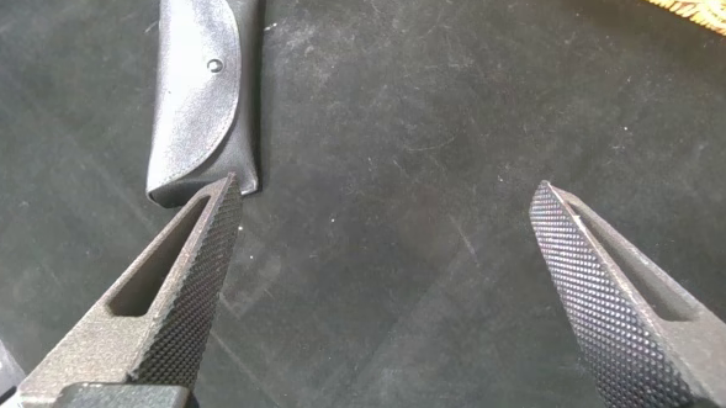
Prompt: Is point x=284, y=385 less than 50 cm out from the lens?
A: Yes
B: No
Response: A

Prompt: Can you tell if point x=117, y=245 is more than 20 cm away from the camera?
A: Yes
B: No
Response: A

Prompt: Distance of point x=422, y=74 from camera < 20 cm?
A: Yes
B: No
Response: B

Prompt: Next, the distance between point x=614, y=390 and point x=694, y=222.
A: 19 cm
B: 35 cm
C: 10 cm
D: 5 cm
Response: A

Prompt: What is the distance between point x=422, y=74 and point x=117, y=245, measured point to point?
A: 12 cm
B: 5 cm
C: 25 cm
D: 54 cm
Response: C

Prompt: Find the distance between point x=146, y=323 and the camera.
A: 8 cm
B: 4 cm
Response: A

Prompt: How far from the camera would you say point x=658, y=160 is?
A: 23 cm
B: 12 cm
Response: A

